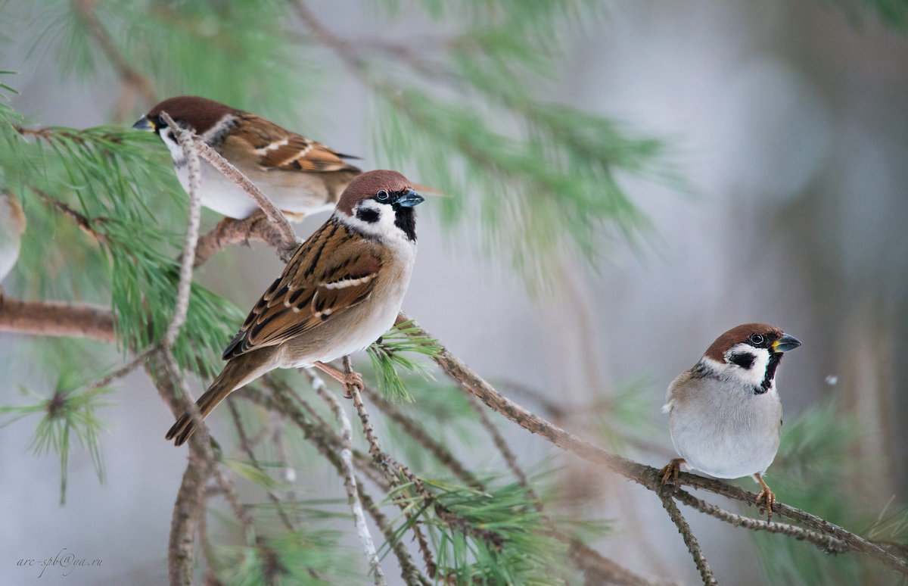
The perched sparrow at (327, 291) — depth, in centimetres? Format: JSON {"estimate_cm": 39.5}
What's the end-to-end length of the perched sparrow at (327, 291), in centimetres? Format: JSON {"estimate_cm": 13.3}
